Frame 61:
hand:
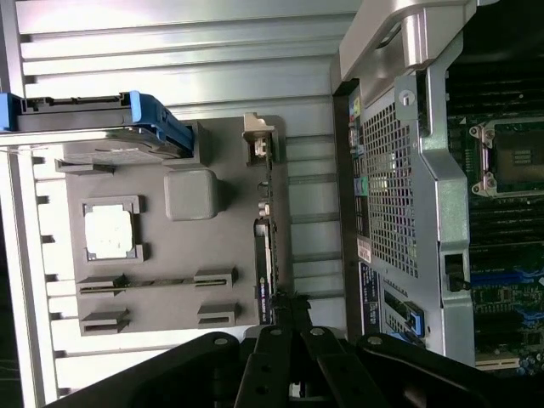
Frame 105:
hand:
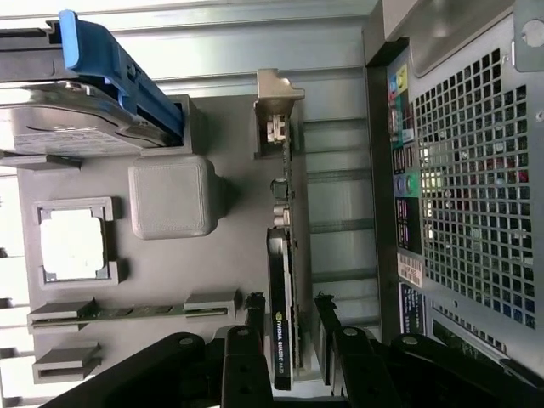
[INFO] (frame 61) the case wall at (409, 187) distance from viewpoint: 8.0 in
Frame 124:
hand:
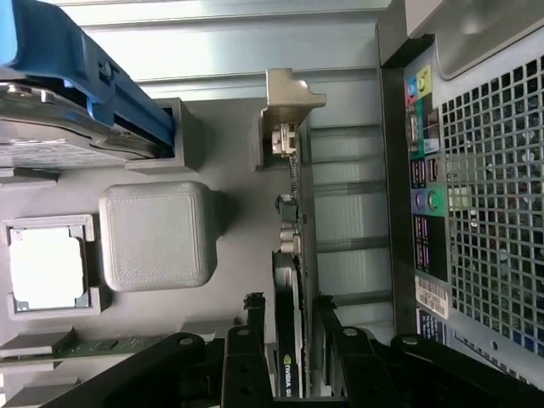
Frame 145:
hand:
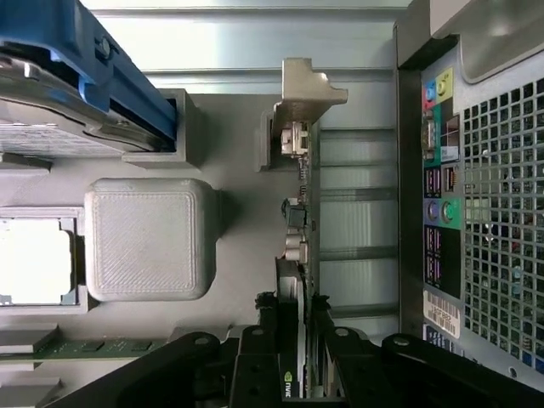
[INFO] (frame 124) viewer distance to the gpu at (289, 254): 6.2 in
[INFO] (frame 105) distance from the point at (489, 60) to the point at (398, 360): 5.0 in
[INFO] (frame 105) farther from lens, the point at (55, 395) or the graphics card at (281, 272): The point at (55, 395)
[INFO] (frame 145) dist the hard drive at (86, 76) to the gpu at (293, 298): 4.2 in
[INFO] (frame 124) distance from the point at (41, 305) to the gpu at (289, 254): 6.6 in
